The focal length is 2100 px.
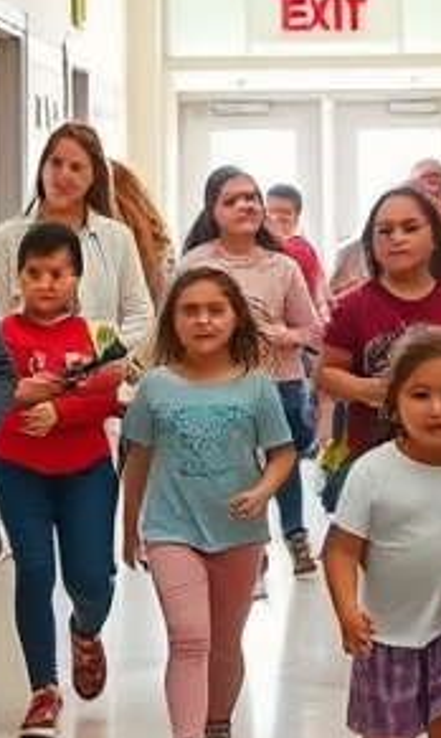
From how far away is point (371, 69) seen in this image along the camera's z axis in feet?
52.2

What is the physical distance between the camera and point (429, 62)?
1581 cm

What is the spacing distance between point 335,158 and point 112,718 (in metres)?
11.2

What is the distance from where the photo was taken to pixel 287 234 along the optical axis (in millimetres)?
10347

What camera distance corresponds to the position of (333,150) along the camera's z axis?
54.2 ft

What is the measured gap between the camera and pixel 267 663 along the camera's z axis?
6386 millimetres

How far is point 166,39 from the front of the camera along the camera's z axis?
15.9m

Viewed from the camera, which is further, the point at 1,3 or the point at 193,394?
the point at 1,3

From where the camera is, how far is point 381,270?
535cm

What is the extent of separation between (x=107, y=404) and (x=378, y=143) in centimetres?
1140

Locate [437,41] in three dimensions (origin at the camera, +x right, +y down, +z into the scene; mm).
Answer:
(1649, -2482, 15859)

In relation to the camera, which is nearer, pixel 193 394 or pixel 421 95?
pixel 193 394

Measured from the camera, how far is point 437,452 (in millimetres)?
4049

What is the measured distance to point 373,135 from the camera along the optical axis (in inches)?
651

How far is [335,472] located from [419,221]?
80 centimetres

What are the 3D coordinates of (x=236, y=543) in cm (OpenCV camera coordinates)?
(4, 40, 491)

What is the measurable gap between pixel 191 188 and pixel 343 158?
1.23 metres

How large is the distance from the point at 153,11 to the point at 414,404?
12.2 meters

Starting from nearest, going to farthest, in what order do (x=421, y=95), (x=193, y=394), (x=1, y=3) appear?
1. (x=193, y=394)
2. (x=1, y=3)
3. (x=421, y=95)

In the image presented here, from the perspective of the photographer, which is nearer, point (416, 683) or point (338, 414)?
point (416, 683)

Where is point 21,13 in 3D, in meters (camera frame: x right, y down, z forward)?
(-0.96, -1.70, 10.02)

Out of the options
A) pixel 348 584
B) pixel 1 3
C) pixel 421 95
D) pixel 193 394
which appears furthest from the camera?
pixel 421 95

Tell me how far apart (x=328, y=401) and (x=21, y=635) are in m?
1.02
